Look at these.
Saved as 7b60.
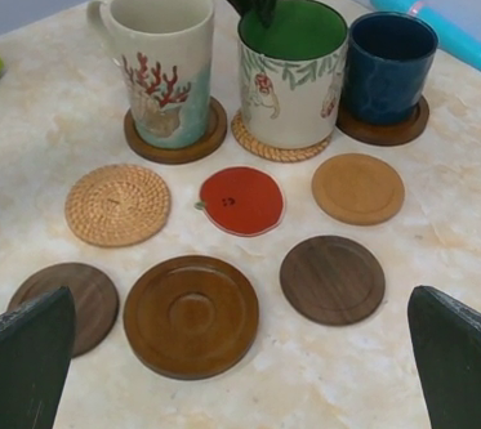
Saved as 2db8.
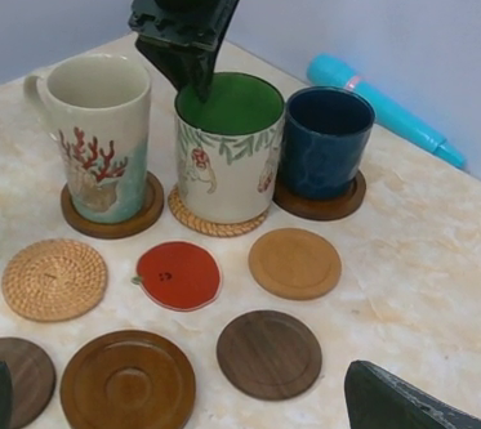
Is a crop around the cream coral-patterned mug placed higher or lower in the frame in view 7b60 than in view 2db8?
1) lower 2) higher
2

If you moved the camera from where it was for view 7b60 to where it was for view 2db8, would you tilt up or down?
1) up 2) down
1

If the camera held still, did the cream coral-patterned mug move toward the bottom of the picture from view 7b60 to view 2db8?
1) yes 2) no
1

